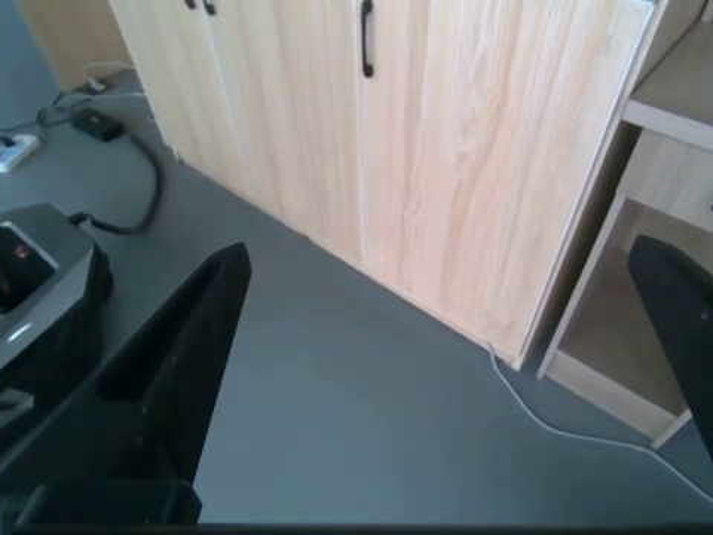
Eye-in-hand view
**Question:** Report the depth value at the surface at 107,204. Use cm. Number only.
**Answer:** 130.1

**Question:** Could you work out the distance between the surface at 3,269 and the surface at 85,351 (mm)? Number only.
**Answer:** 215

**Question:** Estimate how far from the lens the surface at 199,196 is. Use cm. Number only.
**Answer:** 131.2

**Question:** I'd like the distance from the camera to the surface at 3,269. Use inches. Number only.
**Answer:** 38.0

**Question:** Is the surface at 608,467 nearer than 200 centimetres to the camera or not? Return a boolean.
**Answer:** true

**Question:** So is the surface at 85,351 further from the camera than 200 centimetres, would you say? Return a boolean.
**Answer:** false

